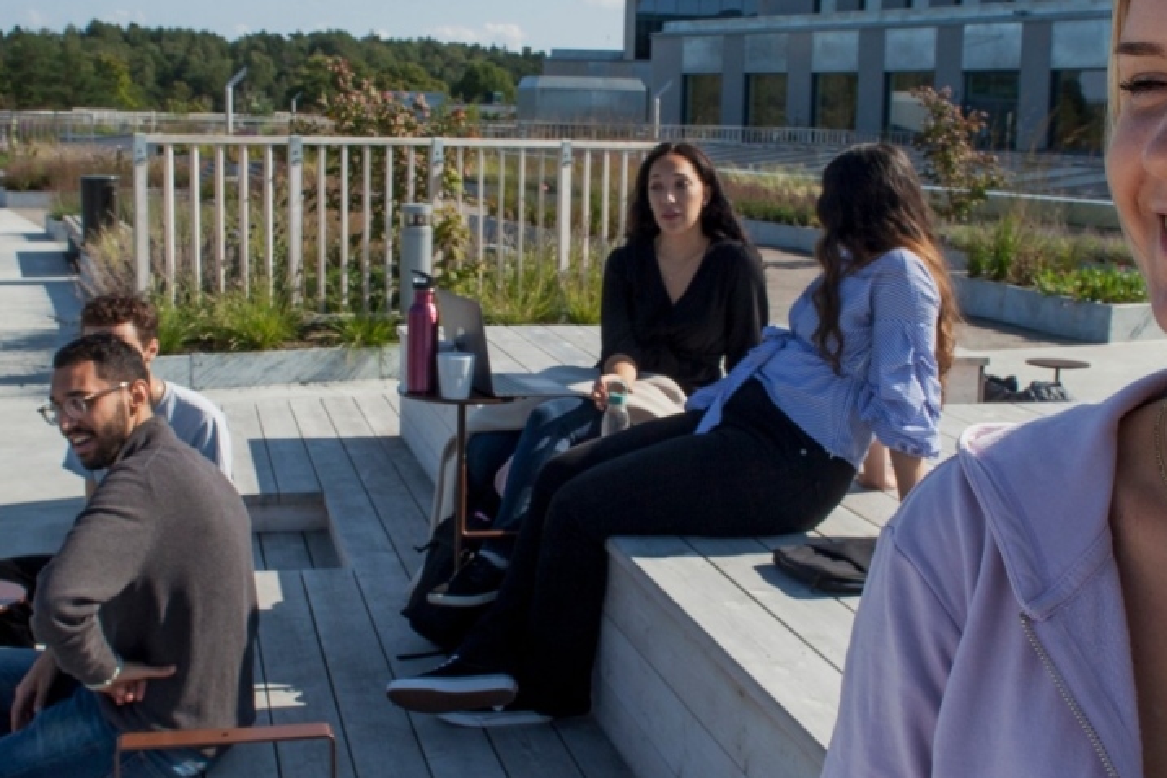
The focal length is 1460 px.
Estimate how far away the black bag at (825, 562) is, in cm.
370.9
